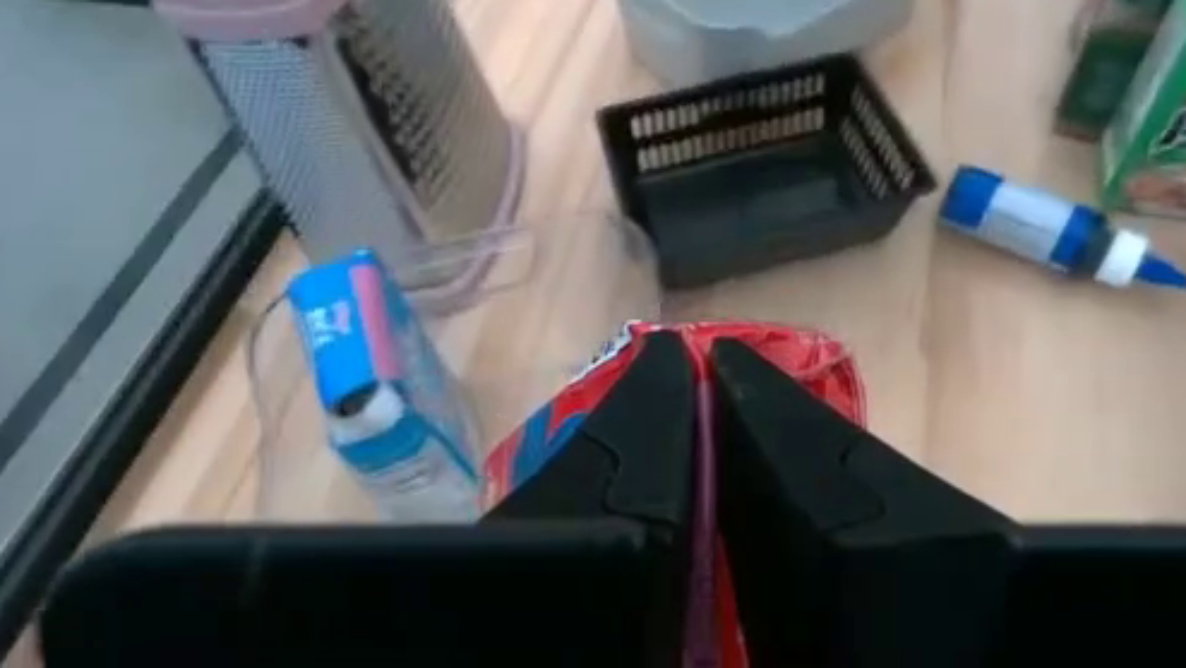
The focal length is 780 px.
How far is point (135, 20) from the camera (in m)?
2.203
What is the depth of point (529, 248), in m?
0.458
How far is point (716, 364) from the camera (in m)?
0.095
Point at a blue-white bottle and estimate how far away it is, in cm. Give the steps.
Location: (1019, 219)
Endpoints: (1057, 270), (1081, 205)
Size in the image = √((1081 − 1057)² + (270 − 205)²) = 69 px
Physical size ≈ 3.5 cm
Depth = focal length × physical size ÷ size in the image = 780 × 3.5 ÷ 69 = 39.6 cm
